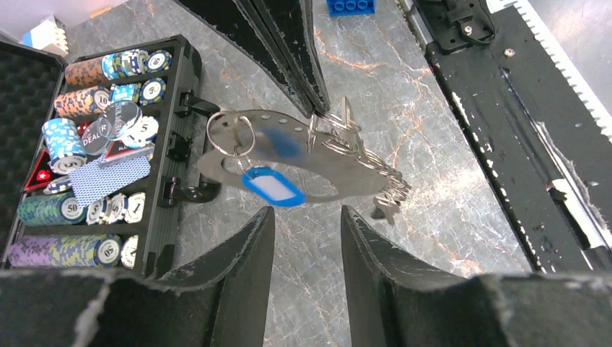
Verify: TCP axis passes within 0.35 inches of the blue tag @ x=266, y=182.
a. No
b. Yes
a
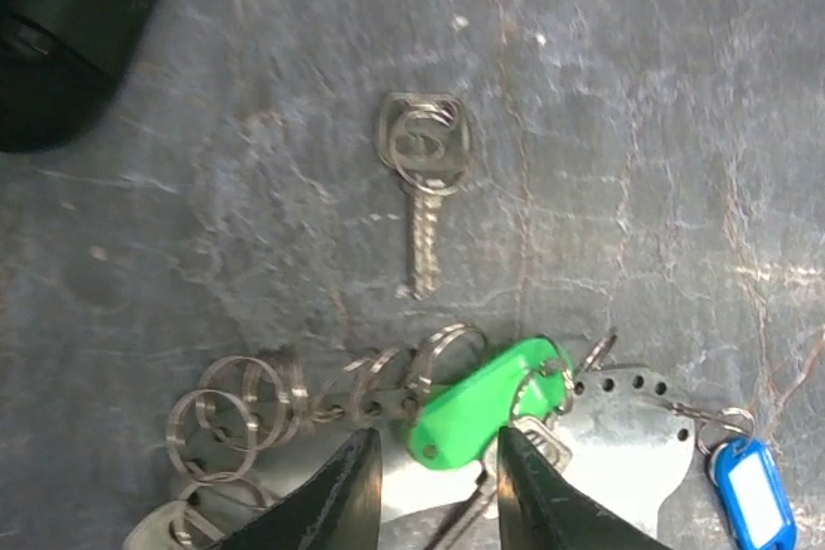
Verify: TCP axis passes within 1 inch of the green tag @ x=468, y=411.
a. No
b. Yes
b
